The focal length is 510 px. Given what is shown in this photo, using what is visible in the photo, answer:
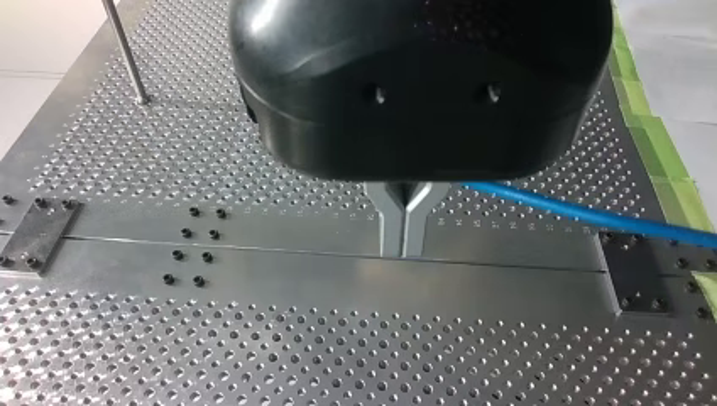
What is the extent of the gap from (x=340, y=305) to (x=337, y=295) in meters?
0.012

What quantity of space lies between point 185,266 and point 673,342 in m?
0.482

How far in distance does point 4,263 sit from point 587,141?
68.5cm

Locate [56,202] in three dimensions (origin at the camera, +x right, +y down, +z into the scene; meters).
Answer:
(-0.343, -0.019, 0.575)

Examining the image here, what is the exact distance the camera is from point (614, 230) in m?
0.567

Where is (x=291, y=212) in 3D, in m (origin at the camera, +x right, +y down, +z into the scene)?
(-0.082, -0.008, 0.580)

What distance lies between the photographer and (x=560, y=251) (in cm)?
55.3

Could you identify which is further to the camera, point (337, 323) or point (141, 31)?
point (141, 31)

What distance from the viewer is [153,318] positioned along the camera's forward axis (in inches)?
19.27

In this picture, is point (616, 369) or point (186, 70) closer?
point (616, 369)

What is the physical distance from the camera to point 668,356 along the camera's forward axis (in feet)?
1.561

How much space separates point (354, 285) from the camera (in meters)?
0.520

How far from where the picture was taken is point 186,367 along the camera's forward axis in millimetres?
459

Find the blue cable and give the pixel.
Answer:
[584,212]

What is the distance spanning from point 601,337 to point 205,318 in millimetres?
375

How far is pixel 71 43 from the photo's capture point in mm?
1724

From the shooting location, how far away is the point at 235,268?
530mm

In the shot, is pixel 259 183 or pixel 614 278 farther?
pixel 259 183
